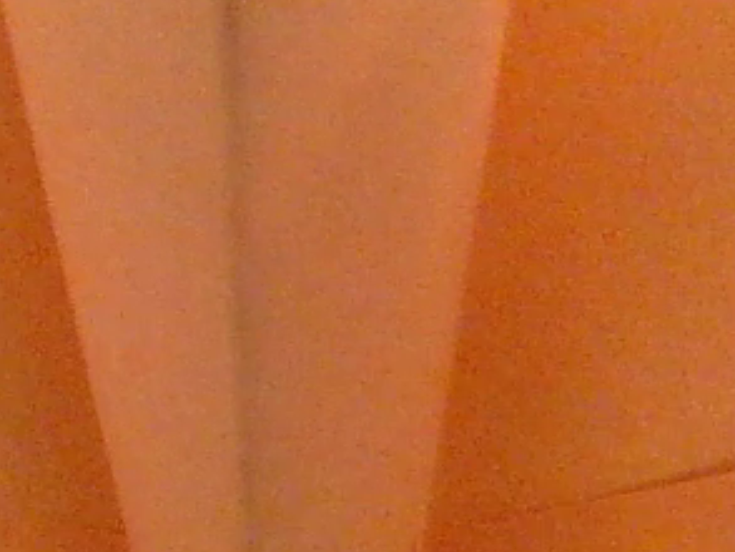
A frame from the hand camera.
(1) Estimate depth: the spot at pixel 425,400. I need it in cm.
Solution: 7.2 centimeters.
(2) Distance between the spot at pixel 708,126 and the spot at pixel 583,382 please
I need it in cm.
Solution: 2.0 centimeters.
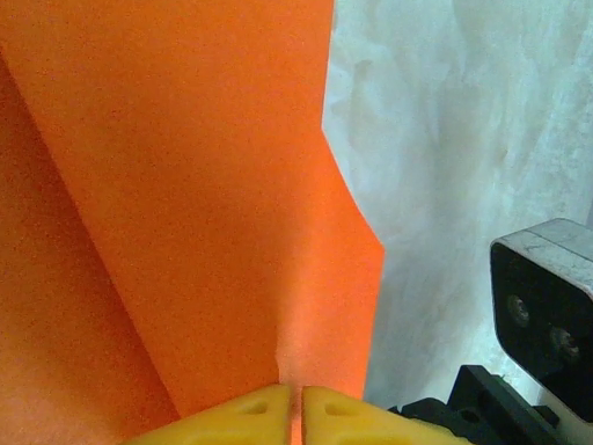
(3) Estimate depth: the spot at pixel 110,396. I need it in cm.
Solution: 7.8 centimeters.
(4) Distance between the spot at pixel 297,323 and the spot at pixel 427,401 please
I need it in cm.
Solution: 8.0 centimeters.
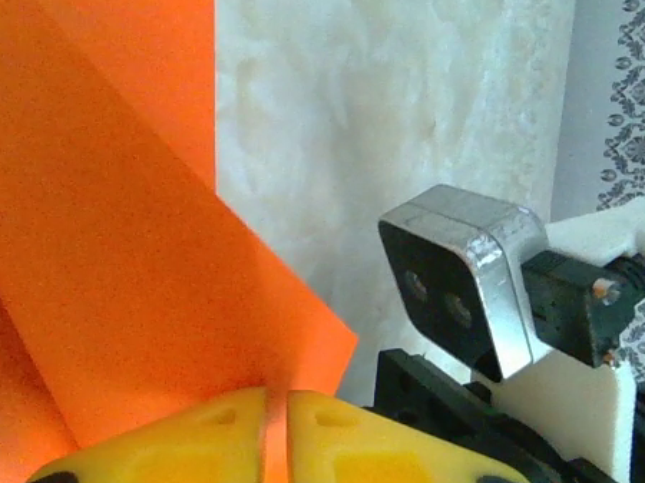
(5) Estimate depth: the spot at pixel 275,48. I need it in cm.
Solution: 14.1 centimeters.
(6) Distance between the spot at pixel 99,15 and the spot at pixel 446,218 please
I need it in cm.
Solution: 9.3 centimeters.
